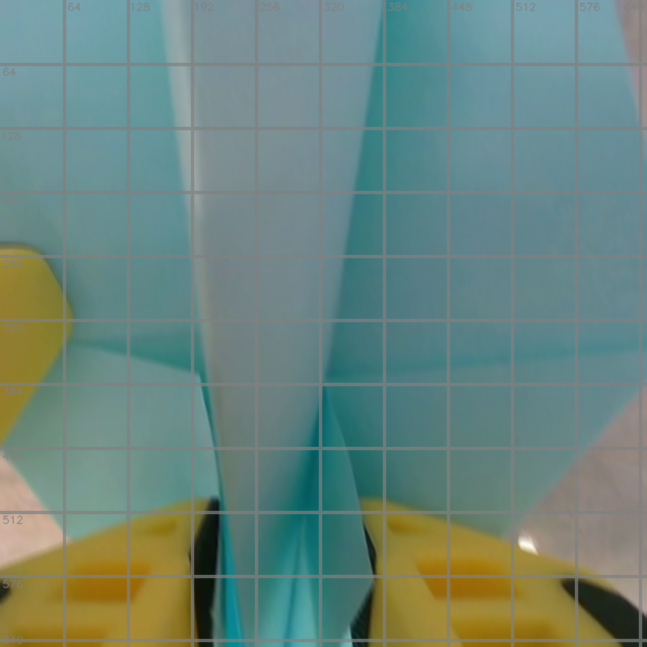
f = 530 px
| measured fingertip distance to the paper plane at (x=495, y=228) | 6.2 cm |
